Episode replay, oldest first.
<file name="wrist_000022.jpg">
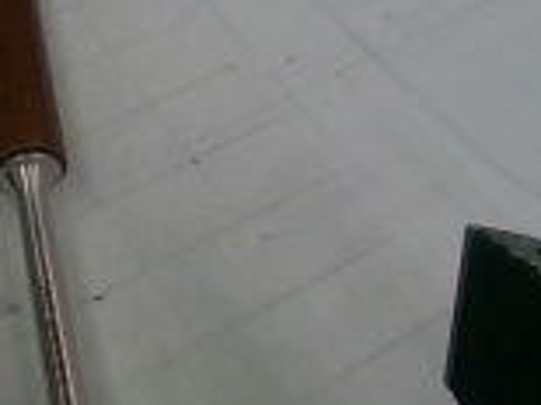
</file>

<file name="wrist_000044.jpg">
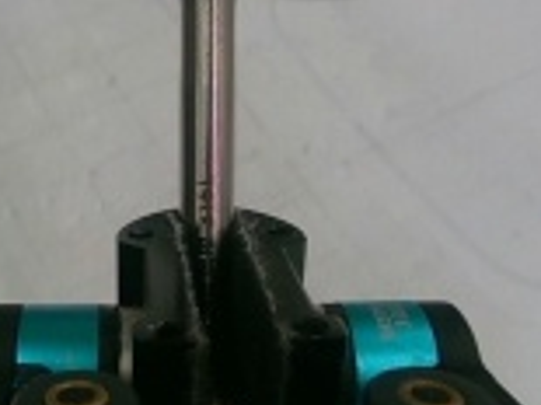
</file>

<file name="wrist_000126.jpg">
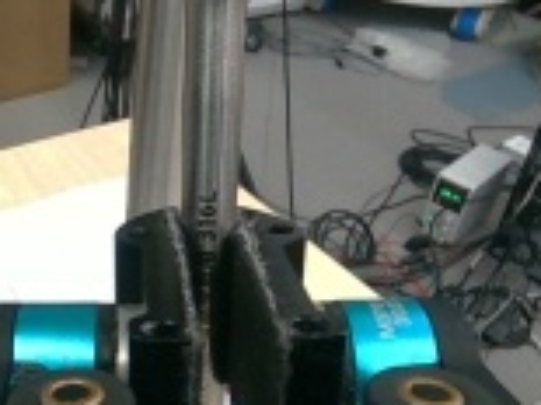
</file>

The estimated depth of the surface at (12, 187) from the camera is 550 mm.
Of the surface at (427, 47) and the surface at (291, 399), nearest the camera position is the surface at (291, 399).
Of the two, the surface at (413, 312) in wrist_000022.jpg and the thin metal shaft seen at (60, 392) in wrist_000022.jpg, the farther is the surface at (413, 312) in wrist_000022.jpg.
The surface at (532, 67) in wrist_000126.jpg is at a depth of 2789 mm.
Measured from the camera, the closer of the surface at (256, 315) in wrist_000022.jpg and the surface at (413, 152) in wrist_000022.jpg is the surface at (256, 315) in wrist_000022.jpg.
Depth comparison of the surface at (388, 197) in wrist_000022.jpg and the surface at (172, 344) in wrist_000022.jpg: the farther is the surface at (388, 197) in wrist_000022.jpg.
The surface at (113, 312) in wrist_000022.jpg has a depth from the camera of 152 mm.
